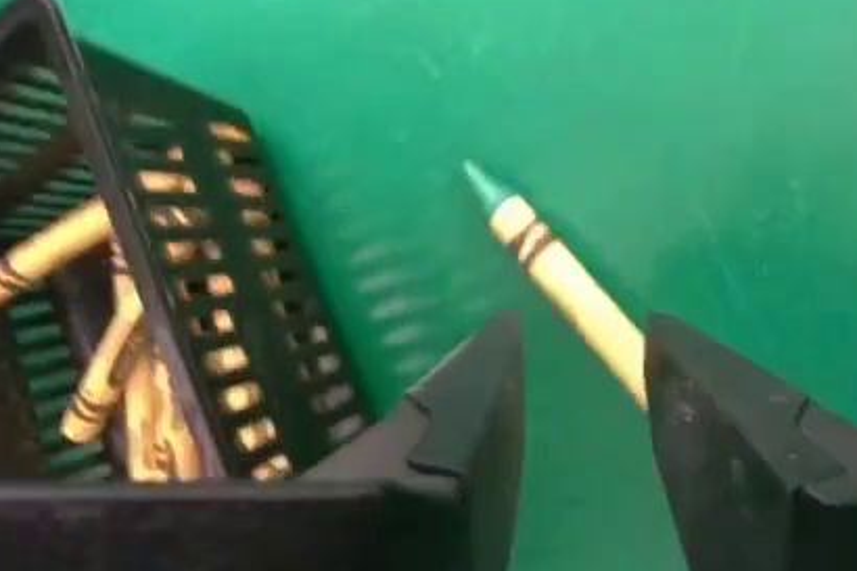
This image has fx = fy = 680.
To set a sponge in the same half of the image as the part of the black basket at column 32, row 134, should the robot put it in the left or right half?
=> Left
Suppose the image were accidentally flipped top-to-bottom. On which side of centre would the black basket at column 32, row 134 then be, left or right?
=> Left
